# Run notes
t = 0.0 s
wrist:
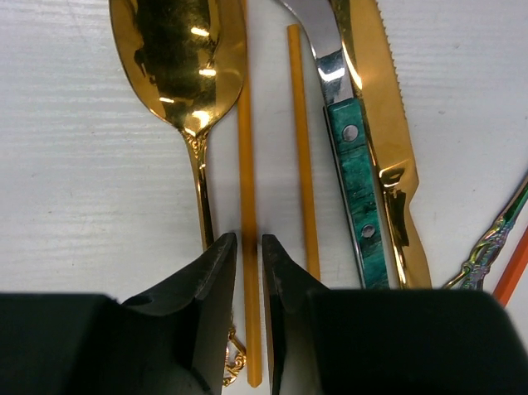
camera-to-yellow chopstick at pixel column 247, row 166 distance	136 mm
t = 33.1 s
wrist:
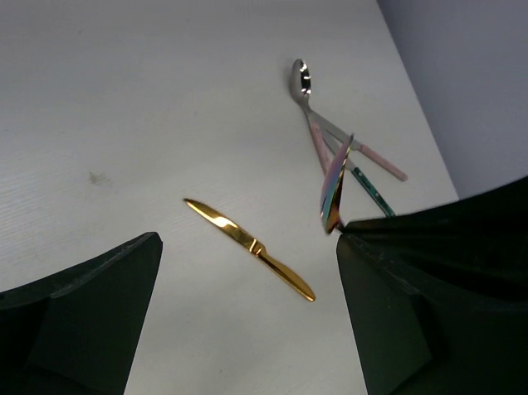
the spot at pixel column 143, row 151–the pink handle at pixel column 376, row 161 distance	375 mm
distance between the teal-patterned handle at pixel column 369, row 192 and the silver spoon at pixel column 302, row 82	204 mm
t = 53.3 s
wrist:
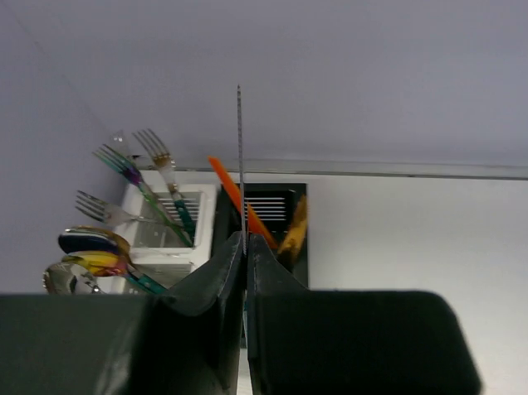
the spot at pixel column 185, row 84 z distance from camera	450 mm
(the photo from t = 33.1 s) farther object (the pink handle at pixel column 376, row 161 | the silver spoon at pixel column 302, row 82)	The pink handle
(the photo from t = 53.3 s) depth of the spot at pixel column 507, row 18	337 mm
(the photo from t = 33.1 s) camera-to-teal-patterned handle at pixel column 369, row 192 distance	526 mm
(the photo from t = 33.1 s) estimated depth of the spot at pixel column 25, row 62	317 mm
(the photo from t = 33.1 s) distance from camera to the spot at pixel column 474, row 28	592 mm
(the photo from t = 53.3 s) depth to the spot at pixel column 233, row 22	367 mm
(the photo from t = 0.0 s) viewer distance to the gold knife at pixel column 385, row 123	129 mm
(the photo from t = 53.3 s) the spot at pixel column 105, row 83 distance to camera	462 mm
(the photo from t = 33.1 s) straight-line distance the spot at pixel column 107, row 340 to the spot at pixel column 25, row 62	338 mm
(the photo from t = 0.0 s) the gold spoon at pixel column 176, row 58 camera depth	104 mm
